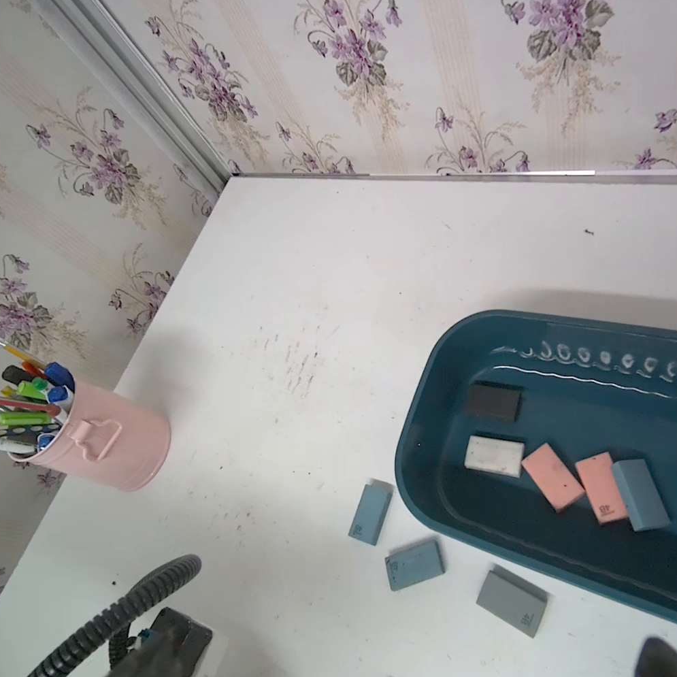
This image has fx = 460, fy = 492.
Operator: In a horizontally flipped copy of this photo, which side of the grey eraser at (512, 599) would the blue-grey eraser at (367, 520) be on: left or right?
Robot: right
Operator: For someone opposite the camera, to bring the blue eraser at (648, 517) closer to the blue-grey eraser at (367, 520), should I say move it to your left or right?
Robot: right
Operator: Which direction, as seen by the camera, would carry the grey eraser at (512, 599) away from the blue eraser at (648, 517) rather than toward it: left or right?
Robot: left
